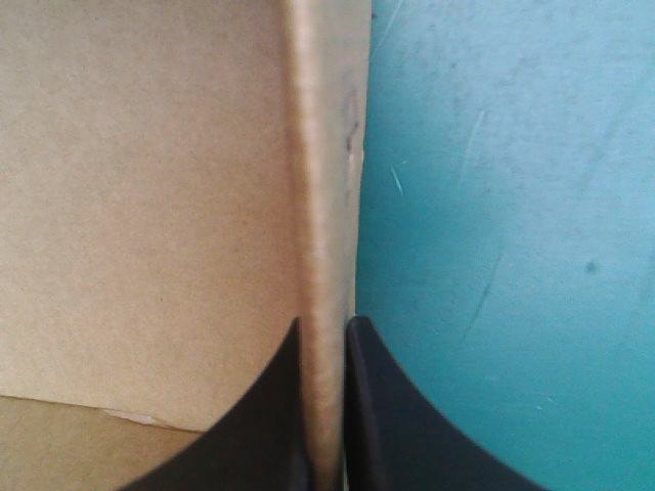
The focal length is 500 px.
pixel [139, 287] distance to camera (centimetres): 19
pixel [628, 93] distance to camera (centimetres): 17
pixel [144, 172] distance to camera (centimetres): 18
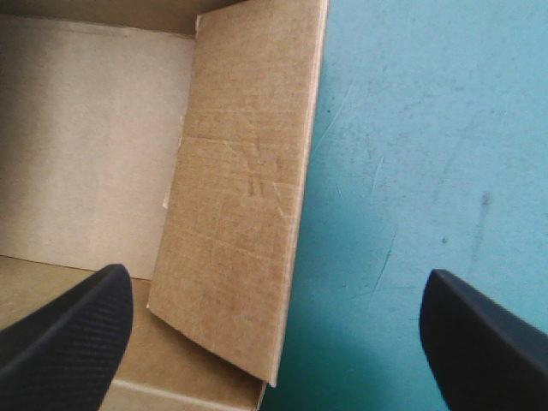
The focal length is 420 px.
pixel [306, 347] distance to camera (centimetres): 29
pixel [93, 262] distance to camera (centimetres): 30
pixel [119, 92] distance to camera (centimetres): 31
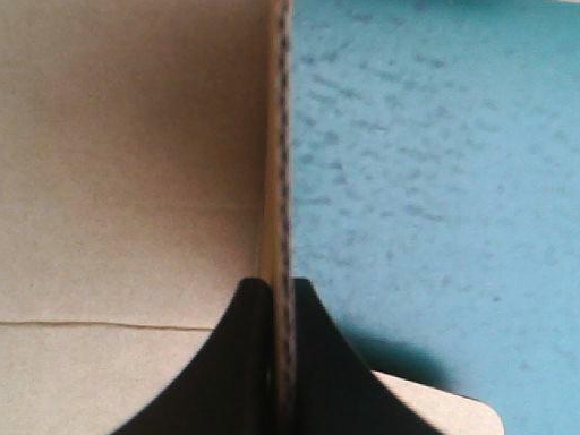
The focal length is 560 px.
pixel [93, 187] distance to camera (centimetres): 16
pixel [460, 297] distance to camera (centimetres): 21
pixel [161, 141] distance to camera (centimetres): 16
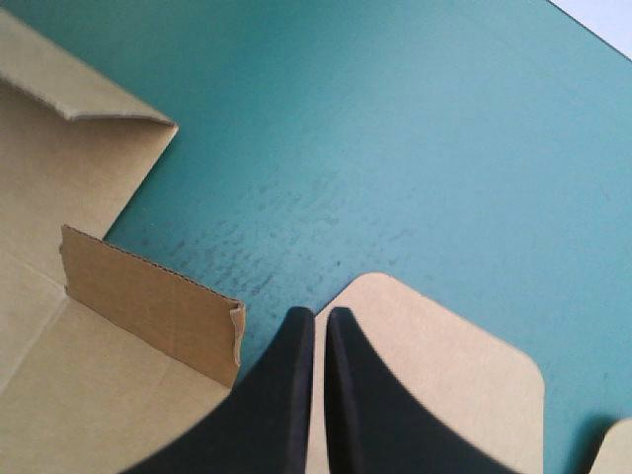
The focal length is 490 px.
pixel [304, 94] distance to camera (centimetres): 30
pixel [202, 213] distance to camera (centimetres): 28
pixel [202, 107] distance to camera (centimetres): 29
